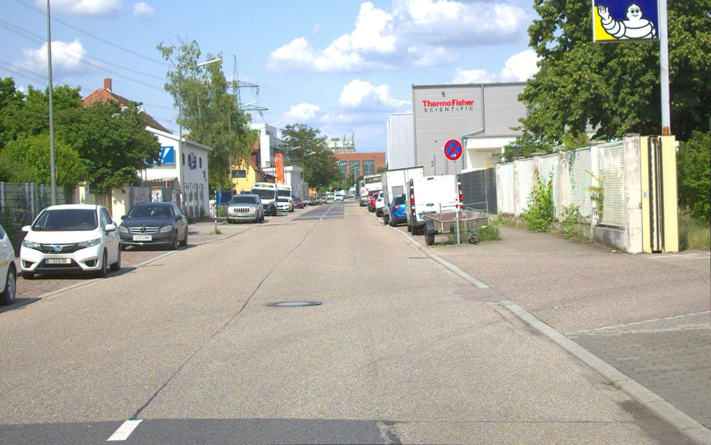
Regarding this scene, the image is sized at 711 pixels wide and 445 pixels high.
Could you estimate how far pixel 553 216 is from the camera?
3724 centimetres

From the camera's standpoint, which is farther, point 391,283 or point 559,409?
point 391,283

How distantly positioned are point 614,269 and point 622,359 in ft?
36.3

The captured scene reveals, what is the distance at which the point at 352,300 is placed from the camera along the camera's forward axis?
18172 mm

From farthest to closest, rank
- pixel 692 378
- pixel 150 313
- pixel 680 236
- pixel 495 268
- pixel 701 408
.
1. pixel 680 236
2. pixel 495 268
3. pixel 150 313
4. pixel 692 378
5. pixel 701 408

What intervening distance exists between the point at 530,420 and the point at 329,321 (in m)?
6.80

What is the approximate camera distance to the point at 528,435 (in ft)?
26.7

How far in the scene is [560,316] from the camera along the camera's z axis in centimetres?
1545

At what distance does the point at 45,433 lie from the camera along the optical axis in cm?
832

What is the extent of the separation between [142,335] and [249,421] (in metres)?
5.92

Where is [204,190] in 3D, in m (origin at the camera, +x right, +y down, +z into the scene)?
(-8.93, -1.62, 76.29)

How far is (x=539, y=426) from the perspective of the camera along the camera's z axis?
27.8 ft

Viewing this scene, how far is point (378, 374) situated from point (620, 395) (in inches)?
85.3

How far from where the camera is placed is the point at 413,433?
8.28 metres

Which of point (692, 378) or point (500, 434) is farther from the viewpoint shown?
point (692, 378)

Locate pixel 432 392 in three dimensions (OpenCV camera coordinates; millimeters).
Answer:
(617, 1348, 9854)

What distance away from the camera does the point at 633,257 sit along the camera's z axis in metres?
25.5

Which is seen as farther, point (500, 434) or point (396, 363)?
point (396, 363)

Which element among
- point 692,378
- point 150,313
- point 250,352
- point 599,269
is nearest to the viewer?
point 692,378

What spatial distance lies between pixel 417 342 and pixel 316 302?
4.87 metres

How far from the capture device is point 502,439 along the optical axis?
797 centimetres

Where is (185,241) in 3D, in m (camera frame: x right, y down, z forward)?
(-5.01, 0.69, 37.90)

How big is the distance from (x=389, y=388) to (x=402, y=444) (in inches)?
87.0
